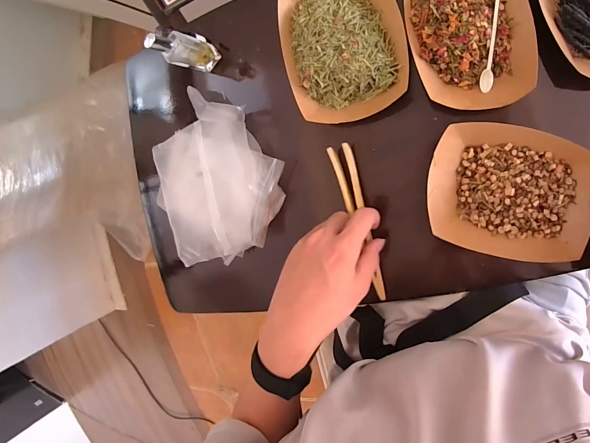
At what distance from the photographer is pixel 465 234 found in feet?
0.993

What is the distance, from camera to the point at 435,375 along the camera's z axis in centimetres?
24.9

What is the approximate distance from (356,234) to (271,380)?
0.509 feet

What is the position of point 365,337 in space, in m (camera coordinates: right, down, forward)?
(0.079, 0.138, 0.393)

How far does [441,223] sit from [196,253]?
27.7 centimetres

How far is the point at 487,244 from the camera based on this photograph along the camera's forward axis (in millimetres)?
295

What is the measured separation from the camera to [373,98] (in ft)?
1.069

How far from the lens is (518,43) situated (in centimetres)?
25.5

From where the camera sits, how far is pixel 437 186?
1.008 ft

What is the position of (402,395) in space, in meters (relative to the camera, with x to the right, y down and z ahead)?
(0.078, 0.138, 0.242)

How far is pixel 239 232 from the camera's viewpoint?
15.03 inches

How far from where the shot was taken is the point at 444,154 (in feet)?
0.979

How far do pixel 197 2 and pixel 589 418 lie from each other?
644 millimetres

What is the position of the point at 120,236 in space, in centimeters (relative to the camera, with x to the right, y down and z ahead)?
(-78.1, 6.6, 141.2)

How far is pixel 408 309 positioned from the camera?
36.7 cm

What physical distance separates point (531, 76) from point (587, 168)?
10.4 centimetres
